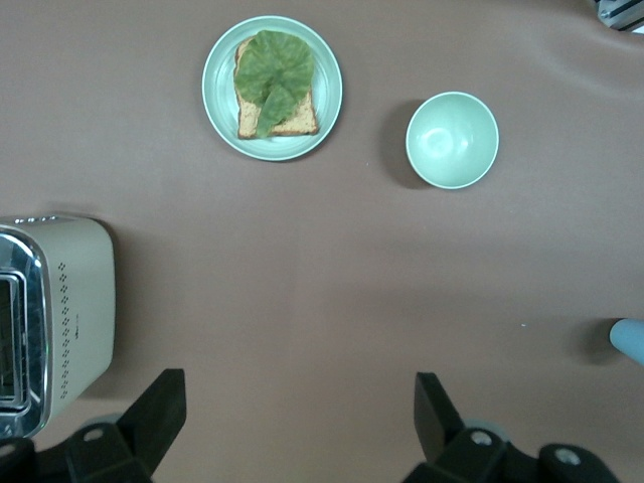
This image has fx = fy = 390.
Q: what's the side-to-side gap from the fingers to the toaster
A: 29.8 cm left.
Q: Quick one: depth of the toaster?
A: Roughly 44.3 cm.
